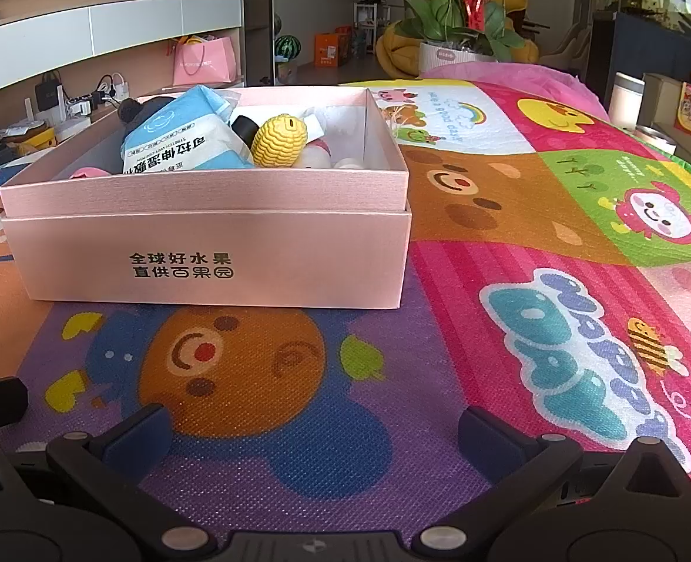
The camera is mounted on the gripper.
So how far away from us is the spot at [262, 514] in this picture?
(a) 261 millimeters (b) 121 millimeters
(b)
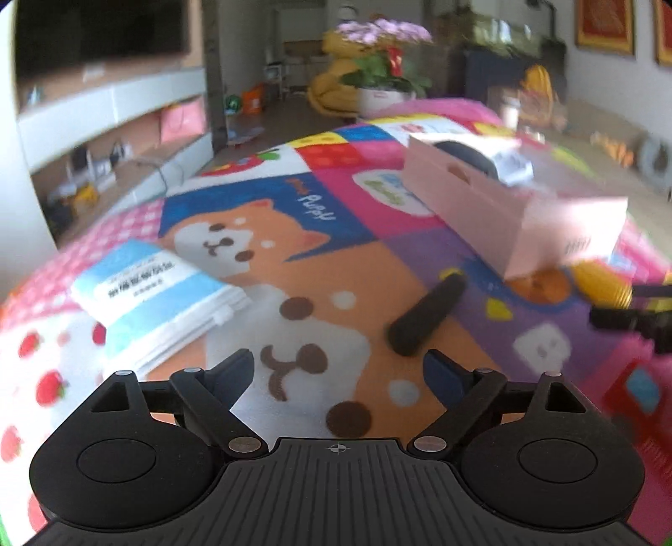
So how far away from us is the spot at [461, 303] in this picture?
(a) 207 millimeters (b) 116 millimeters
(a)
